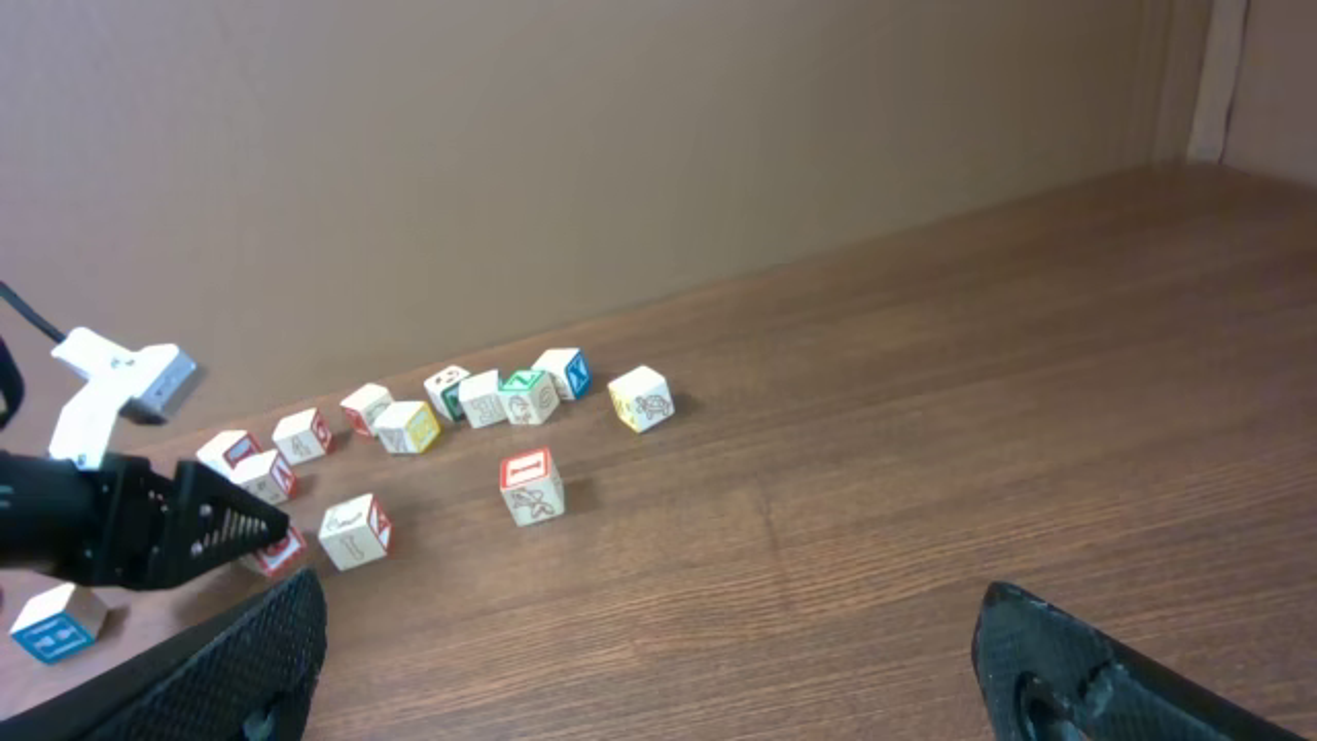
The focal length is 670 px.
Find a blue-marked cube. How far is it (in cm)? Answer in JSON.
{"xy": [560, 361], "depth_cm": 50.9}
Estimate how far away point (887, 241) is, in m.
0.618
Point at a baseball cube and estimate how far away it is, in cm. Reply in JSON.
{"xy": [527, 472], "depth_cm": 39.2}
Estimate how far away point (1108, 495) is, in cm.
31.1
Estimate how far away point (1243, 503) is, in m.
0.289
